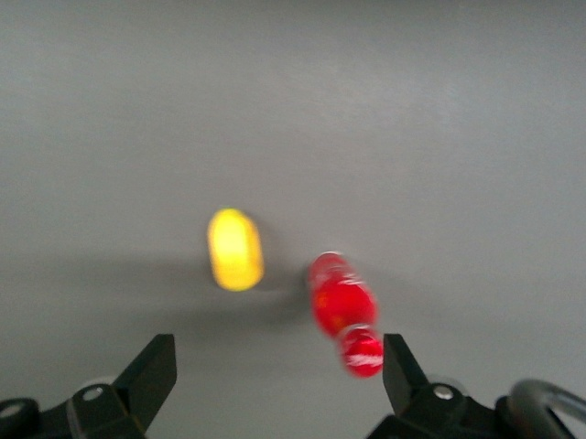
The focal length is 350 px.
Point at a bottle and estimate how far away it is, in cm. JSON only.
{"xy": [344, 306], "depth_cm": 25.0}
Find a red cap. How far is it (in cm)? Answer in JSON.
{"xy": [361, 345], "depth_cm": 20.5}
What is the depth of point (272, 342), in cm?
39.5
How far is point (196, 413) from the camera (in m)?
0.40
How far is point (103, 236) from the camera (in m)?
0.37
